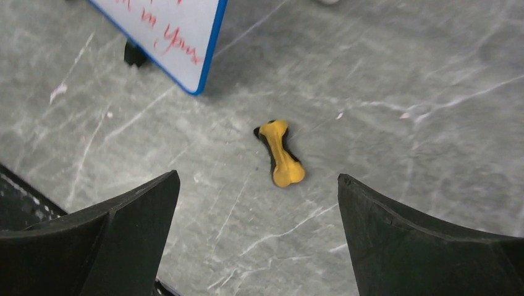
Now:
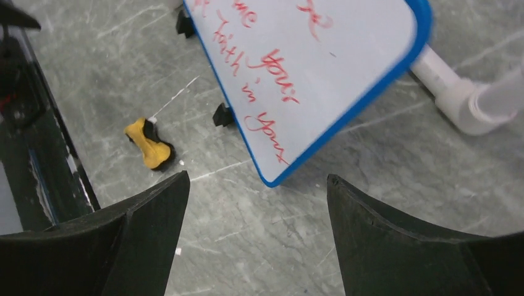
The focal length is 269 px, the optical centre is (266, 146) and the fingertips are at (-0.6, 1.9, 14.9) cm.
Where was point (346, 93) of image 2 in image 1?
out of view
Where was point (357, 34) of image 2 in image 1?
out of view
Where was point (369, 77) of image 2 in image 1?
out of view
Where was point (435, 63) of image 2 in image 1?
out of view
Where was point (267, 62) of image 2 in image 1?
out of view
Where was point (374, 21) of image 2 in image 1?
out of view
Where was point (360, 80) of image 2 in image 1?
out of view
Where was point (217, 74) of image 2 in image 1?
[113, 19]
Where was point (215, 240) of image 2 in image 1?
[168, 166]
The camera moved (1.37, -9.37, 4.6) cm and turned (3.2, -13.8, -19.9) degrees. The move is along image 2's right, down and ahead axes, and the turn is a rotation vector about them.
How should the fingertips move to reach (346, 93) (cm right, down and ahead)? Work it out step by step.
Match in image 1: out of view, so can't triangulate
Estimated depth ≈ 16.1 cm
Right of the camera = (x − centre x) × depth ÷ focal length = (346 − 266) × 16.1 ÷ 269 = 4.8 cm
Down from the camera = (y − centre y) × depth ÷ focal length = (93 − 146) × 16.1 ÷ 269 = -3.2 cm
Offset = (right, down, depth) − fingertips = (4.8, -3.2, 16.1) − (-0.6, 1.9, 14.9) = (5.4, -5.1, 1.2) cm
If I closed now, would that point be between the fingertips? no
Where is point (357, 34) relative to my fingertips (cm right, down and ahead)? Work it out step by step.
Match in image 1: out of view, so can't triangulate
Estimated depth ≈ 14.6 cm
Right of the camera = (x − centre x) × depth ÷ focal length = (357 − 266) × 14.6 ÷ 269 = 4.9 cm
Down from the camera = (y − centre y) × depth ÷ focal length = (34 − 146) × 14.6 ÷ 269 = -6.1 cm
Offset = (right, down, depth) − fingertips = (4.9, -6.1, 14.6) − (-0.6, 1.9, 14.9) = (5.5, -8.0, -0.3) cm
If I closed now, would that point be between the fingertips? no
